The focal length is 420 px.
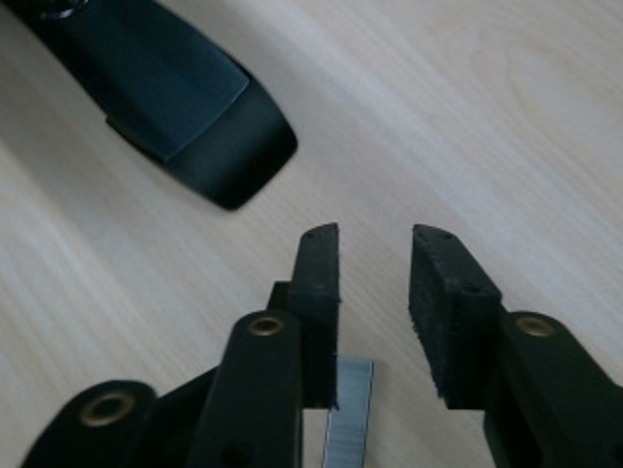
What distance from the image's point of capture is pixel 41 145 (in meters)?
0.173

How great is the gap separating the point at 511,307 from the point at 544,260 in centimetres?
2.1

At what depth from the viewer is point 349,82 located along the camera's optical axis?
0.170 m

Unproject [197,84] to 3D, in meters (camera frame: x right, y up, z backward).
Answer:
(-0.041, 0.054, -0.156)

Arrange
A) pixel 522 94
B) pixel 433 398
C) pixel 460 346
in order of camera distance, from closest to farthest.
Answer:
pixel 460 346 → pixel 433 398 → pixel 522 94

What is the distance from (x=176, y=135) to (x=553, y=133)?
0.466 feet

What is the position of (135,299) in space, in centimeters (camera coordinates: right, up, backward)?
(-6.3, -2.3, -15.6)

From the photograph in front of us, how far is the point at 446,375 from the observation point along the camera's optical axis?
7.6 cm

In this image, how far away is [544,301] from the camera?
0.475 ft

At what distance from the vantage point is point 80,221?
0.165 m

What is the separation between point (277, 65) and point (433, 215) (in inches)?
3.45

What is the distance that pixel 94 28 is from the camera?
165 mm

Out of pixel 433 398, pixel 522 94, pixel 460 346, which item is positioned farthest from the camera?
pixel 522 94

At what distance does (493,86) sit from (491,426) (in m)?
0.137

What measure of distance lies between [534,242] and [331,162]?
81 millimetres

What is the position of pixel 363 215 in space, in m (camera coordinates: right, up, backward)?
(0.019, 0.007, -0.157)

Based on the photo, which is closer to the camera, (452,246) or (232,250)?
(452,246)

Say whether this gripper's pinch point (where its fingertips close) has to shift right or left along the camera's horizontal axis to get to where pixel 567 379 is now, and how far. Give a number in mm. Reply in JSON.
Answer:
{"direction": "right", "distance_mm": 19}

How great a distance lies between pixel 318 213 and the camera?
15.8 centimetres

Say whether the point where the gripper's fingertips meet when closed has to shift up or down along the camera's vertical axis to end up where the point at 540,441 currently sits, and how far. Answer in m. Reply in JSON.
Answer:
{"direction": "down", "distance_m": 0.020}

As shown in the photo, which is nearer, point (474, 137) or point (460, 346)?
point (460, 346)

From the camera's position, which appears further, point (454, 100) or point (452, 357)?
point (454, 100)

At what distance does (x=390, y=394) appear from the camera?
5.59 inches

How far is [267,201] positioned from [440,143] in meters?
0.070

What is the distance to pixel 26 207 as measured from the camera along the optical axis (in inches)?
6.60

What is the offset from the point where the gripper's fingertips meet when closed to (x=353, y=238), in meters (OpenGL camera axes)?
(0.000, 0.005, -0.043)

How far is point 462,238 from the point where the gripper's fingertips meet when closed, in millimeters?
57
